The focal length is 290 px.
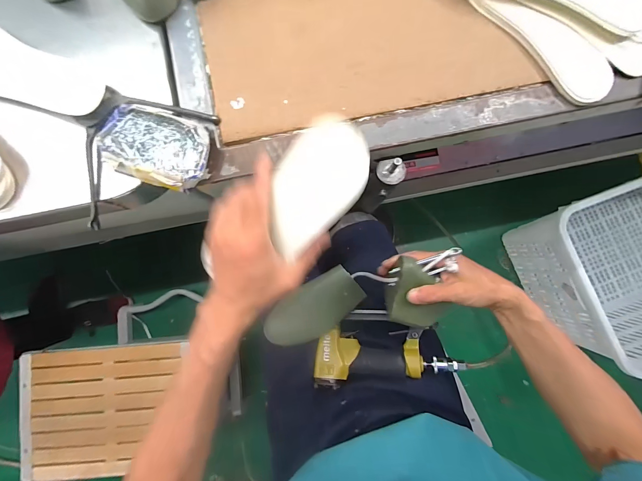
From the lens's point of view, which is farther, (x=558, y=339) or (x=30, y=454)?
(x=30, y=454)

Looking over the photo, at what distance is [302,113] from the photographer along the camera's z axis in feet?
1.17

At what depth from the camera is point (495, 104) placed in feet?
1.16

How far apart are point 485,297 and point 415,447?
214 mm

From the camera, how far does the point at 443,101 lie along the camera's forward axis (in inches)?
14.09

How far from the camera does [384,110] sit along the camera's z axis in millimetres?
357

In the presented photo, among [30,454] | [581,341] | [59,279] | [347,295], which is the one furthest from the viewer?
[59,279]

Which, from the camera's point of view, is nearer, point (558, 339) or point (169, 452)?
point (169, 452)

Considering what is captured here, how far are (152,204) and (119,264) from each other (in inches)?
10.89

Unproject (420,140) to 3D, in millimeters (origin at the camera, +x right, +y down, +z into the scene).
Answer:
(120, -121, 351)

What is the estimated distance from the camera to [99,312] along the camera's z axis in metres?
1.09

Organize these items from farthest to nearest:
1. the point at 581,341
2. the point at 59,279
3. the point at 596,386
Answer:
the point at 59,279 → the point at 581,341 → the point at 596,386

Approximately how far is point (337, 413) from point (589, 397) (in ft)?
1.05

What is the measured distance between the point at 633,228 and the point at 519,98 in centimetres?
123.8

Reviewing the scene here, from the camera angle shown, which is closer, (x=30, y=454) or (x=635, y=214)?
(x=30, y=454)

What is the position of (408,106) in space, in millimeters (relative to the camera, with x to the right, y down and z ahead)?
(108, -165, 358)

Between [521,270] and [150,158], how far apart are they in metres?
1.22

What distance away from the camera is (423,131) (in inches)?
13.77

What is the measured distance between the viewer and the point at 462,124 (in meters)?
0.35

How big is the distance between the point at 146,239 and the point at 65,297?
0.34 metres

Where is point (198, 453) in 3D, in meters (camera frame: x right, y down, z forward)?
(-0.126, 0.220, 0.298)

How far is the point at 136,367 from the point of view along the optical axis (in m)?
0.68

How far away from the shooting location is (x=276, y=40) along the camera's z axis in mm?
360
